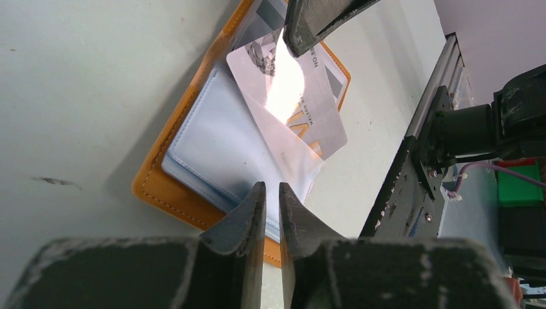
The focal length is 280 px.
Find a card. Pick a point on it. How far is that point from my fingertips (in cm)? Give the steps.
Where the fingertips would meet: at (271, 188), depth ≈ 14.9 cm
Card: at (283, 82), depth ≈ 16.0 cm
Forward = object depth - fingertip depth = 16.0 - 14.9 = 1.1 cm
Right of the fingertips ≈ 0.7 cm
Down from the fingertips ≈ -6.0 cm
Total distance = √(forward² + right² + down²) = √(1.1² + 0.7² + (-6.0)²) = 6.1 cm
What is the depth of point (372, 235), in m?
0.246
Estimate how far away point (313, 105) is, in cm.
17.8
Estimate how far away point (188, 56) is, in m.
0.143
